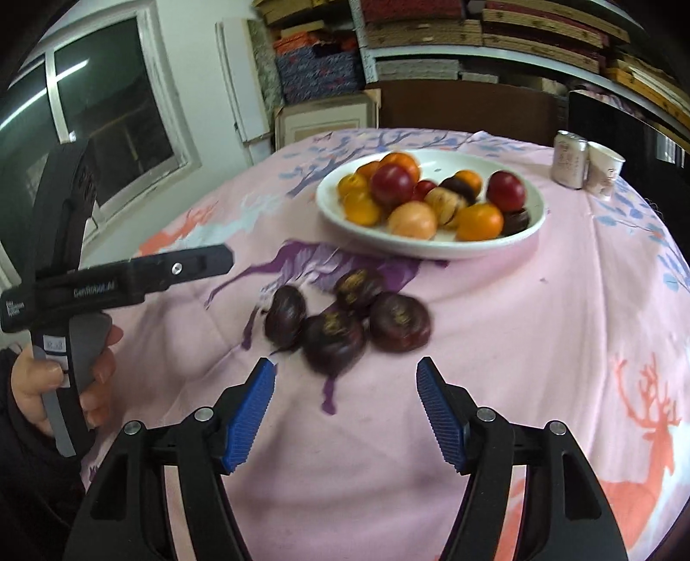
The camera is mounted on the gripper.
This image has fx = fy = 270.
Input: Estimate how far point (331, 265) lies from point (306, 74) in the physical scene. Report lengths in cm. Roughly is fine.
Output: They're about 153 cm apart.
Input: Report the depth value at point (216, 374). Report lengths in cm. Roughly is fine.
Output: Around 17 cm.
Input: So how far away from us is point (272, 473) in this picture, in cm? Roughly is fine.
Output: It's 12 cm away.
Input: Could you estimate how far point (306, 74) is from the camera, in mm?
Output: About 1121 mm.
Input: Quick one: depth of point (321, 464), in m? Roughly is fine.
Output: About 0.12 m.
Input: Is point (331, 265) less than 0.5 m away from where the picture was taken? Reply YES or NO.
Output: YES
